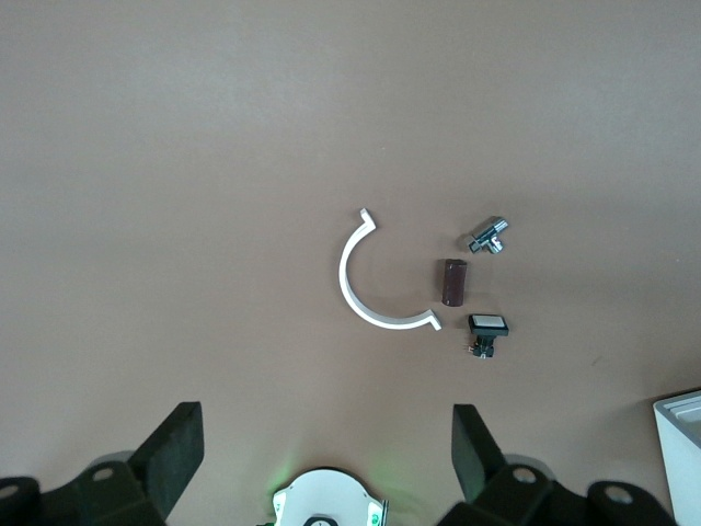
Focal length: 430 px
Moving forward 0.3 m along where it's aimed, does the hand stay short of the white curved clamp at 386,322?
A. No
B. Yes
B. Yes
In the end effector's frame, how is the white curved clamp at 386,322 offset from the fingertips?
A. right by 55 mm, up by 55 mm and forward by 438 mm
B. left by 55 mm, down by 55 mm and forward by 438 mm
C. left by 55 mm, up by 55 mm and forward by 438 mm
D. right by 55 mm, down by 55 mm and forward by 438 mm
D. right by 55 mm, down by 55 mm and forward by 438 mm
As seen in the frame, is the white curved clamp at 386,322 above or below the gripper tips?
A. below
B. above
B. above
